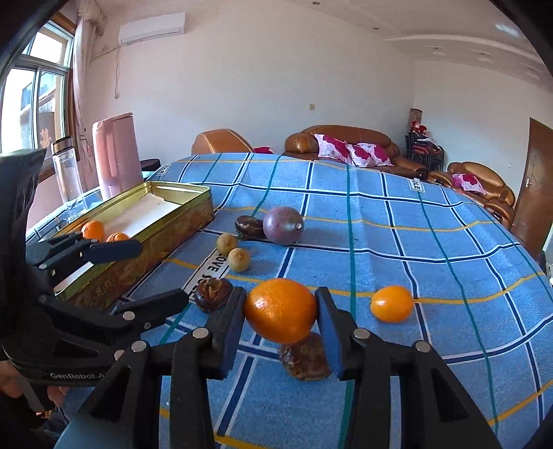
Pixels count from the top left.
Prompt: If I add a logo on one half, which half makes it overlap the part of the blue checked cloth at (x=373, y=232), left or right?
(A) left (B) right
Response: (B) right

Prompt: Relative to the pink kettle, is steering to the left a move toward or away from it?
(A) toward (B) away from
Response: (A) toward

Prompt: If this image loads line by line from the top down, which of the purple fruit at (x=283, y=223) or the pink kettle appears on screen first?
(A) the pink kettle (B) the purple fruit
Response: (A) the pink kettle

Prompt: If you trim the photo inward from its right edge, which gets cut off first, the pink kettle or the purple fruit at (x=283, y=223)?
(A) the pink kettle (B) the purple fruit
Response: (B) the purple fruit

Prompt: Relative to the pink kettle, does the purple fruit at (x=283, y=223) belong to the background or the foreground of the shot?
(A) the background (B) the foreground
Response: (B) the foreground

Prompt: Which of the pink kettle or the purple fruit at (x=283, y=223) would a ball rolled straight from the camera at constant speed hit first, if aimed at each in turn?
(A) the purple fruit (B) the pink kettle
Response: (A) the purple fruit

